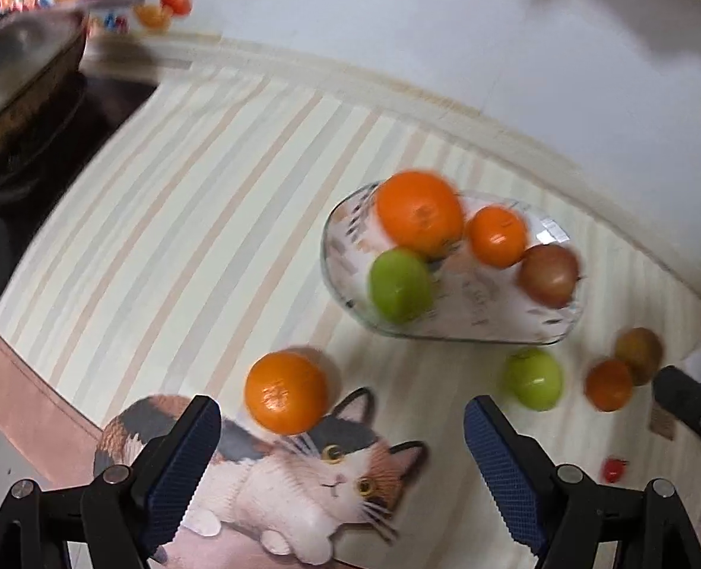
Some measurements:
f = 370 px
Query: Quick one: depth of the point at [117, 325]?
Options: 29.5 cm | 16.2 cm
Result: 29.5 cm
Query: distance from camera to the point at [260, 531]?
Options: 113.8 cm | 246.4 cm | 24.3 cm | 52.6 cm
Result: 24.3 cm
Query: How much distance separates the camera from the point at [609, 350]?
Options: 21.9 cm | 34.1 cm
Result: 34.1 cm
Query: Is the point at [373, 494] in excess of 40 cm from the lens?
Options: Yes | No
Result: No
